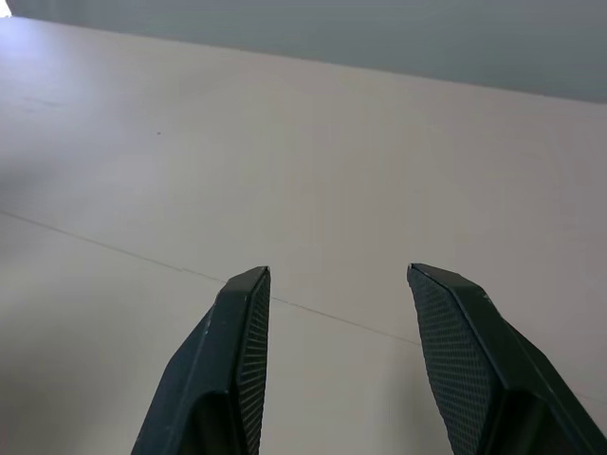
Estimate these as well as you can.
> Which would the camera see as farther away: pixel (x=519, y=359) or pixel (x=55, y=114)?
pixel (x=55, y=114)
> Is it more than 64 cm from the camera to pixel (x=36, y=226)?
no
> Give me the direct distance from pixel (x=150, y=269) to pixel (x=36, y=226). Answer in centimeters. Round it.
10
